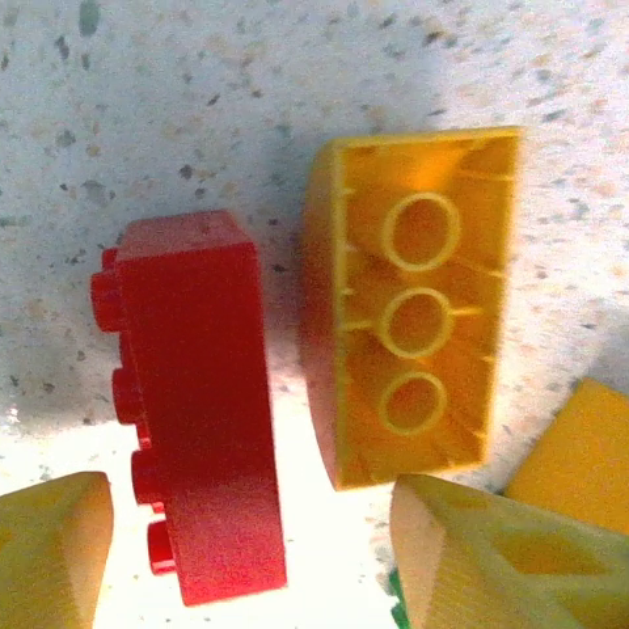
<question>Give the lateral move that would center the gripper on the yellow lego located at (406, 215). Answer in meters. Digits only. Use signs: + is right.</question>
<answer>0.028</answer>
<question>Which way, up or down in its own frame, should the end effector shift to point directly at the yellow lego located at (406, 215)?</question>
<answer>up</answer>
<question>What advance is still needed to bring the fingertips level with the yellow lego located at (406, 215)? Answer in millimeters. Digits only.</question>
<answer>22</answer>
